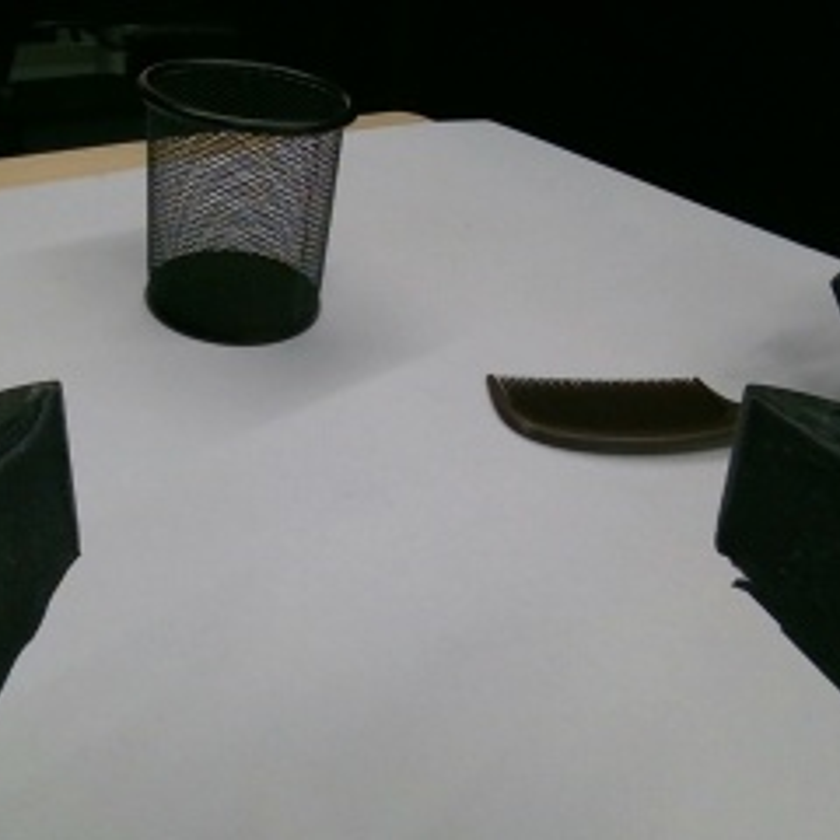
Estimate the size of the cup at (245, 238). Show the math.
Real size ~ 13.0 cm
Edges: (245, 61), (245, 344)
Size in the image = 344 - 61 = 283 px
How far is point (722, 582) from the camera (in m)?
0.263
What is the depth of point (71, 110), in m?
1.213
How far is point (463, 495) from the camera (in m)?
0.280
